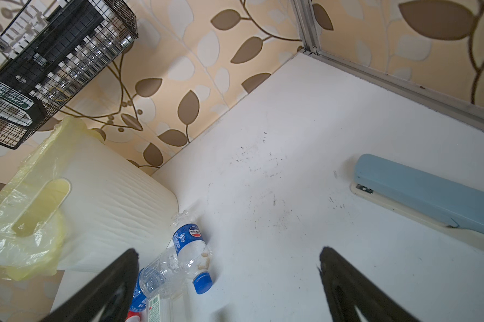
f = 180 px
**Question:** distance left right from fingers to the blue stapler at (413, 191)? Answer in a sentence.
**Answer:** Lining my fingers up with the blue stapler at (413, 191) takes a sideways move of 20.5 cm right.

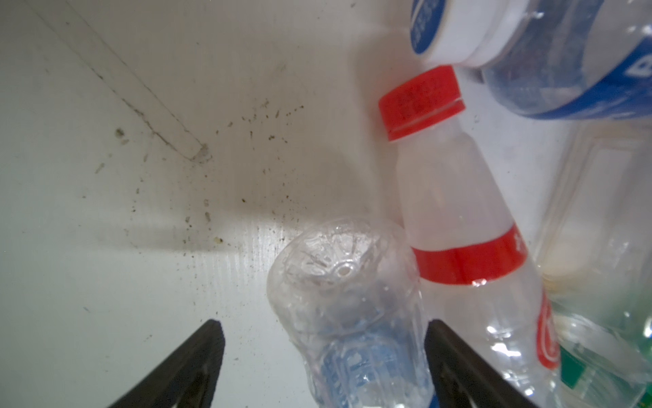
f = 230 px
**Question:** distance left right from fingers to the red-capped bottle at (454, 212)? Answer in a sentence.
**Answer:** Lining my fingers up with the red-capped bottle at (454, 212) takes a sideways move of 4.9 cm right.

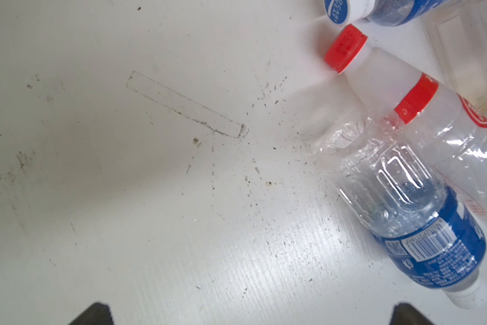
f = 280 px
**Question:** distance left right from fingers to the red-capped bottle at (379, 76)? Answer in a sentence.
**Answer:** Lining my fingers up with the red-capped bottle at (379, 76) takes a sideways move of 9.0 cm right.

